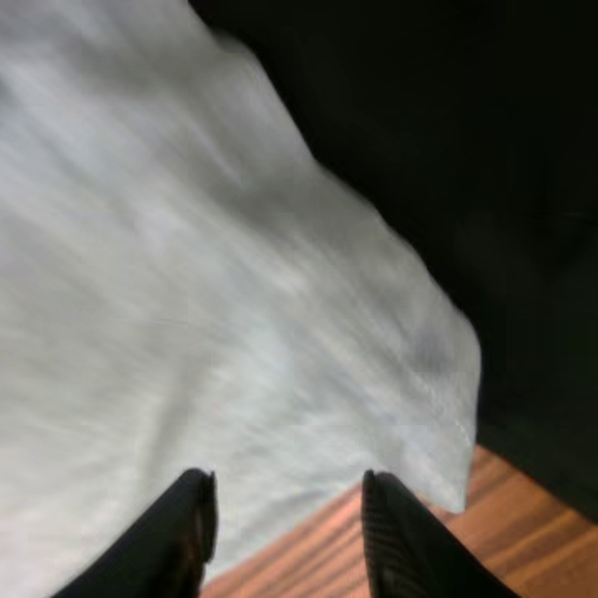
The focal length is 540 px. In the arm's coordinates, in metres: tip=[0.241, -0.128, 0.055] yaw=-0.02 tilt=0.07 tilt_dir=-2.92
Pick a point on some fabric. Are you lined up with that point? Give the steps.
Fabric: pixel (92, 304)
Spot straight below the gripper: (304, 327)
Error right in the picture: about -0.061 m
Error up in the picture: about 0.003 m
Picture right, in the arm's axes = (cos(yaw), sin(yaw)) = (cos(-0.02), sin(-0.02)) = (1.000, -0.020)
Picture up, in the arm's axes = (-sin(yaw), cos(yaw)) = (0.020, 1.000)
Move = error right * picture right + error up * picture up = -0.061 * (1.000, -0.020) + 0.003 * (0.020, 1.000) = (-0.061, 0.004) m
Target = tip + move = (0.241, -0.128) + (-0.061, 0.004) = (0.180, -0.124) m
Distance to move = sqrt((-0.061)^2 + 0.004^2) = 0.061 m
Lined up (within 0.02 m)? 0.061 >= 0.02, so no
